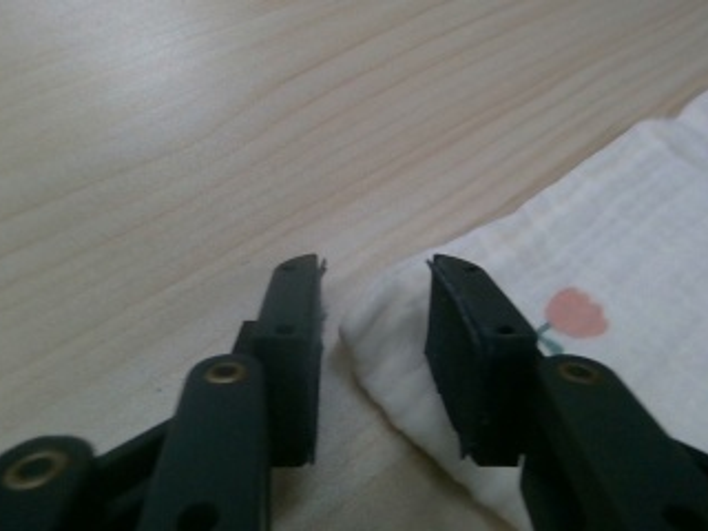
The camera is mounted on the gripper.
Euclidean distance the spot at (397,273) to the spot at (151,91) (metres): 0.093
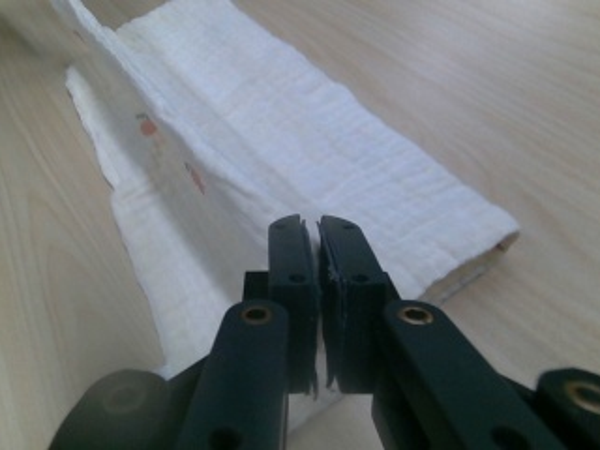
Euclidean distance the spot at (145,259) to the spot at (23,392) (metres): 0.070
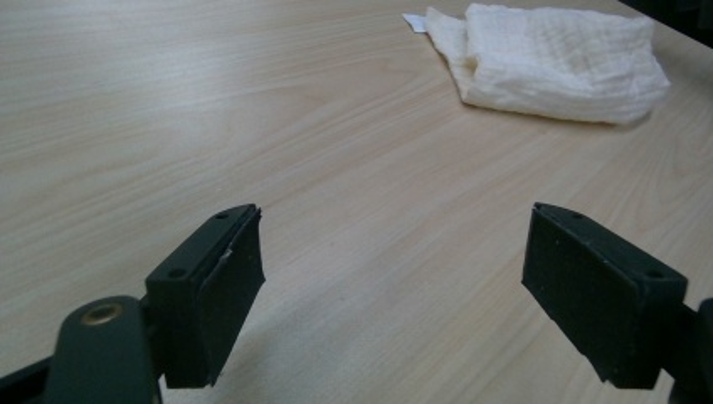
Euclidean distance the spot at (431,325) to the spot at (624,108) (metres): 0.235
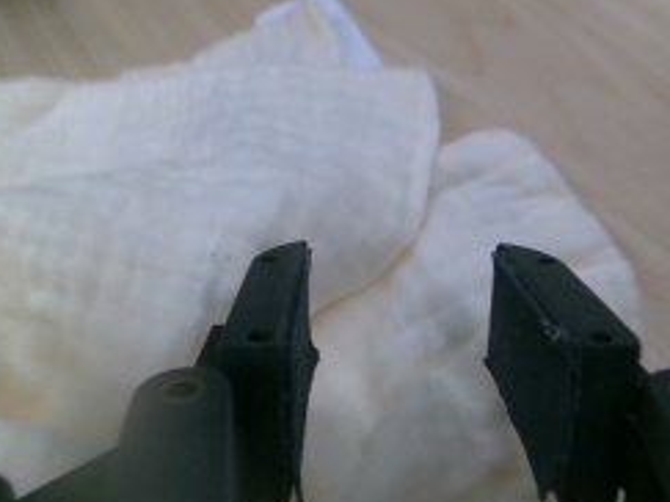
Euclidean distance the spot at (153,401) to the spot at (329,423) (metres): 0.061
